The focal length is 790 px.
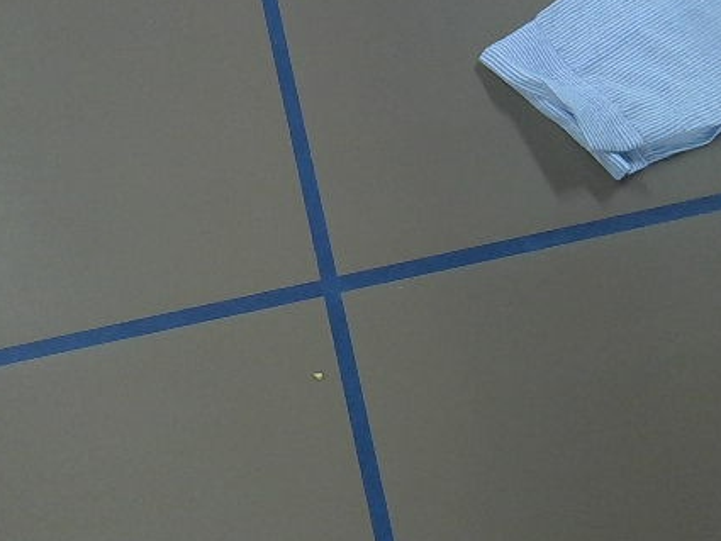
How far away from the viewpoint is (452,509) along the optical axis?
42.7 cm

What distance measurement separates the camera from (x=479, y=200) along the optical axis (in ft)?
1.542

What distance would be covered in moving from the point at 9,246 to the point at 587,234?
0.344 metres

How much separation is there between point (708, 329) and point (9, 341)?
40.0 cm

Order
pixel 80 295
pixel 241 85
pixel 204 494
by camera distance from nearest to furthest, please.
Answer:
1. pixel 204 494
2. pixel 80 295
3. pixel 241 85

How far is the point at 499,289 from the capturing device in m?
0.457

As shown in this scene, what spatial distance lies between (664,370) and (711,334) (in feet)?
0.113

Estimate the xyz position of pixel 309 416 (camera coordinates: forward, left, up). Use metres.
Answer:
(0.441, 0.028, -0.082)

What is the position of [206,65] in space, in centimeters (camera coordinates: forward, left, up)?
(49.6, 9.8, 13.0)

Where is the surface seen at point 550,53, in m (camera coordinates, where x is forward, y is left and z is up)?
(0.488, -0.116, 0.133)

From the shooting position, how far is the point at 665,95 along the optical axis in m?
0.480

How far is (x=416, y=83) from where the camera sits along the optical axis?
19.27 inches

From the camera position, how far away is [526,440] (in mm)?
436

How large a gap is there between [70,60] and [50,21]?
0.108 ft

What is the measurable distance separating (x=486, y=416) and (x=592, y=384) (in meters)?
0.062

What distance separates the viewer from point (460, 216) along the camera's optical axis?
468 millimetres

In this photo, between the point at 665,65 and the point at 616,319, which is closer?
the point at 616,319

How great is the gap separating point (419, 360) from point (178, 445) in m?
0.143

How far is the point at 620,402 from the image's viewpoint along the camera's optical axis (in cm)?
44.0

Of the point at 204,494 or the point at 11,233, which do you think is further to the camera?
the point at 11,233

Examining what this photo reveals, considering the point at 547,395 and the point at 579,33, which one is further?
the point at 579,33

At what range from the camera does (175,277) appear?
18.19 inches

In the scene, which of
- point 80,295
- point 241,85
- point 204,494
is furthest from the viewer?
point 241,85
